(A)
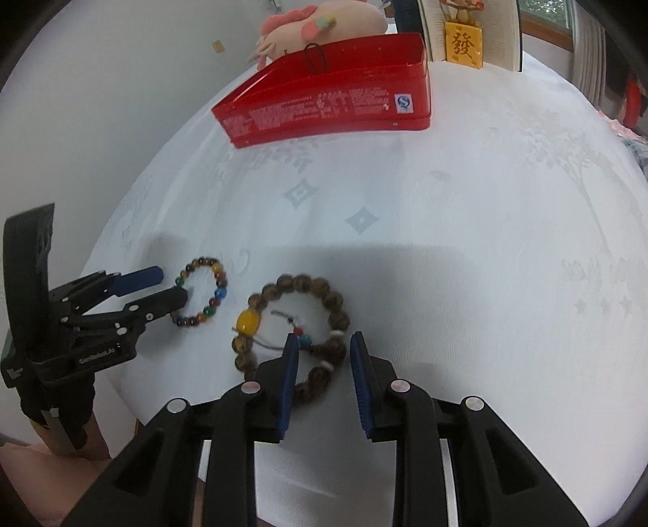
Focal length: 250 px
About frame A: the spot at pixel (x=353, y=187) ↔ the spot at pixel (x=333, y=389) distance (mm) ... 136
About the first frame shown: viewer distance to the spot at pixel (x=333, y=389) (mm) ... 113
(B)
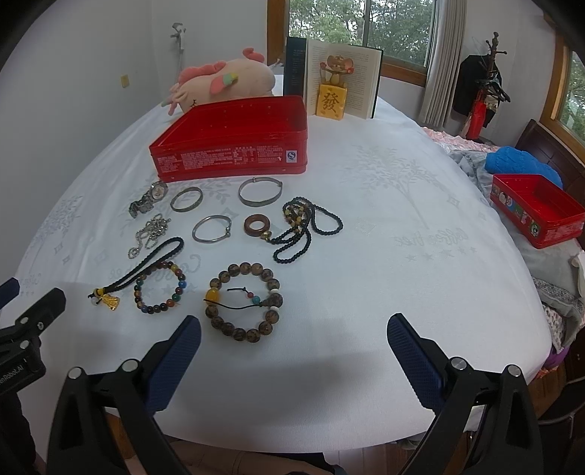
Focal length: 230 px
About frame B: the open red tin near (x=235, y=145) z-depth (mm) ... 296
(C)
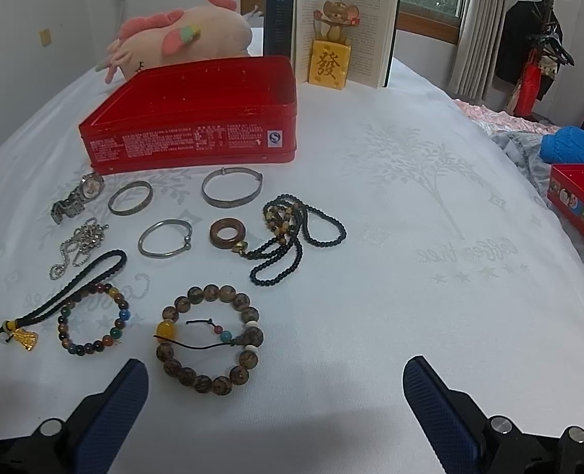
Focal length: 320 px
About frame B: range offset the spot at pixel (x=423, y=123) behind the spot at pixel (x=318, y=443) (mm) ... 1691
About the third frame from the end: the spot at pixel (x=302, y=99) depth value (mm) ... 197
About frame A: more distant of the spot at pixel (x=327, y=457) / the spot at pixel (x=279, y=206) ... spot at pixel (x=279, y=206)
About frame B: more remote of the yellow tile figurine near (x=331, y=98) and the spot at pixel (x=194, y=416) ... yellow tile figurine near (x=331, y=98)
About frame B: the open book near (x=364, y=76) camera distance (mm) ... 454
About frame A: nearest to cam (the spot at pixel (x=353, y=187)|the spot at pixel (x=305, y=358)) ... spot at pixel (x=305, y=358)
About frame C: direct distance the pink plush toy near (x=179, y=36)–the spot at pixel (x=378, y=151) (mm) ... 426
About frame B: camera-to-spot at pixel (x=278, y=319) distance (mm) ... 180
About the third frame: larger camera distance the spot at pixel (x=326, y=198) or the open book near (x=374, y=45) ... open book near (x=374, y=45)
